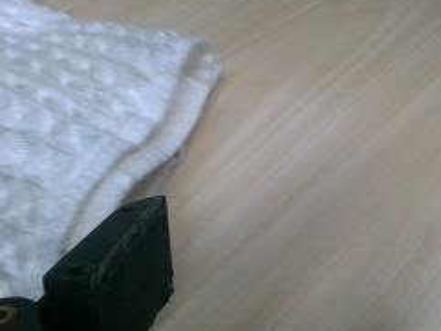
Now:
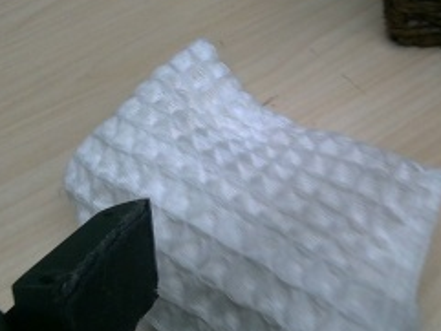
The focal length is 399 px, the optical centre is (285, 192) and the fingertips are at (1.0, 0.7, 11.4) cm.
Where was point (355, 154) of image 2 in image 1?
[119, 31]
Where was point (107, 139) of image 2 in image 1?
out of view
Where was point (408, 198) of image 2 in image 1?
[155, 57]
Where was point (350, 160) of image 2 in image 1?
[109, 34]
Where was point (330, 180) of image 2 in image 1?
[82, 50]
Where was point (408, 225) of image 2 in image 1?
[156, 82]
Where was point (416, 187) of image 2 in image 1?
[163, 46]
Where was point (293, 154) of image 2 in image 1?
[56, 36]
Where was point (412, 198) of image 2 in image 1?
[158, 56]
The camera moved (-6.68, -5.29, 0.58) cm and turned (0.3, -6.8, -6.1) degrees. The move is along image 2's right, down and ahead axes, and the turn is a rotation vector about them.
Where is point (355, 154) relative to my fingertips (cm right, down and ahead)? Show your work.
Match in image 1: (119, 31)
Lens distortion: small
Without the rotation = (119, 31) rotated by (-0.3, 6.8, 6.1) degrees = (189, 26)
Shift in x = 189 - 355 = -166 px
Pixels from centre = 189 - 285 = -96 px
Depth = (focal length × move right - pixels from centre × move ahead) / shift = (399 × (-6.68) - (-96) × 0.58) / (-166) = (-2665.32 - (-55.68)) / (-166) = -2609.64 / (-166) = 15.7 cm
Right of the camera = (x - centre x) × depth / focal length = (355 - 285) × 15.7 / 399 = 2.8 cm
Down from the camera = (y - centre y) × depth / focal length = (154 - 192) × 15.7 / 399 = -1.5 cm
Offset = (right, down, depth) - fingertips = (2.8, -1.5, 15.7) - (1.0, 0.7, 11.4) = (1.8, -2.2, 4.3) cm
Would the fingertips close on that exact spot? no
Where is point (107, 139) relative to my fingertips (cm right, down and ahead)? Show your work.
Match in image 1: out of view, so can't triangulate
Depth by eye ≈ 16.0 cm
Right of the camera = (x - centre x) × depth / focal length = (107 - 285) × 16.0 / 399 = -7.1 cm
Down from the camera = (y - centre y) × depth / focal length = (139 - 192) × 16.0 / 399 = -2.1 cm
Offset = (right, down, depth) - fingertips = (-7.1, -2.1, 16.0) - (1.0, 0.7, 11.4) = (-8.1, -2.8, 4.6) cm
Would the fingertips close on that exact spot? no
